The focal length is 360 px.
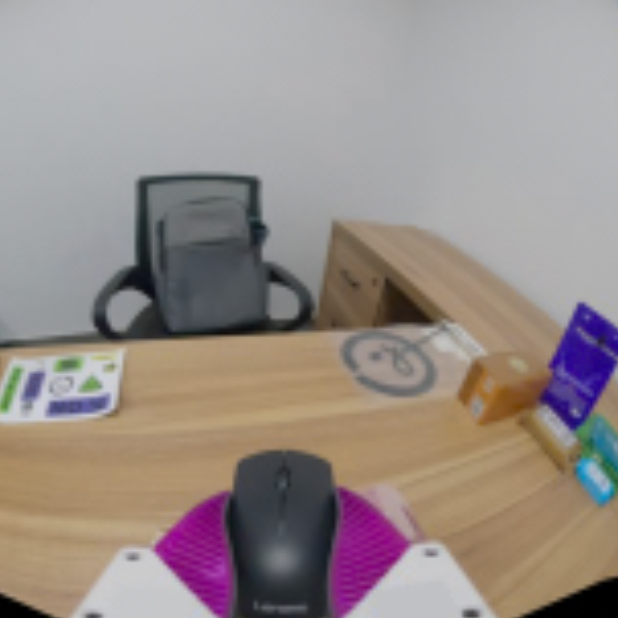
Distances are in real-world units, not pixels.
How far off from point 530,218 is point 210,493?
3.956ft

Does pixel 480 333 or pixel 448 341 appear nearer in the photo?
pixel 448 341

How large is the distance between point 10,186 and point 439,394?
69.17 inches

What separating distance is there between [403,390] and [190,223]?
0.808 m

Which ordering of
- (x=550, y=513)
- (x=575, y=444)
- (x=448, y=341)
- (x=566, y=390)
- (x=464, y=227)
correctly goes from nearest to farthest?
(x=550, y=513) → (x=575, y=444) → (x=566, y=390) → (x=448, y=341) → (x=464, y=227)

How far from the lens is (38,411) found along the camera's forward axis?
0.338 metres

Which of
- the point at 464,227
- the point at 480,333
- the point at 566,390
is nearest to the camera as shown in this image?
the point at 566,390

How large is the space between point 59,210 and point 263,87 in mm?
1021

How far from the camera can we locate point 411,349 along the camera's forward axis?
1.963 feet

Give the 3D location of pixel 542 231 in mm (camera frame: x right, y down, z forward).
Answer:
(763, -282, 968)

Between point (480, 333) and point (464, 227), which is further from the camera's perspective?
point (464, 227)

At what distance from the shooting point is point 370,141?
1565mm

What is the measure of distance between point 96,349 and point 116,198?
3.736 ft

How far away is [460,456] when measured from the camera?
401 millimetres

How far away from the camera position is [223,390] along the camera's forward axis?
0.439 meters

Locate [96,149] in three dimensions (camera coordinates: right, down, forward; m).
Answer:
(-0.861, -0.707, 1.190)

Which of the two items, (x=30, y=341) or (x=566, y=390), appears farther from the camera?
(x=30, y=341)

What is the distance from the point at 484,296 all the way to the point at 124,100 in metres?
1.501

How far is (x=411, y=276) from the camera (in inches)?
36.87

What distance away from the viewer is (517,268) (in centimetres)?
108.3

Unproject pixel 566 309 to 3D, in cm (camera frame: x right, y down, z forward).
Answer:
(80.2, -3.3, 89.6)

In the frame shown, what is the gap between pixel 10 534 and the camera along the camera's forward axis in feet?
0.630

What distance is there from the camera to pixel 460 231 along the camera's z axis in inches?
52.89
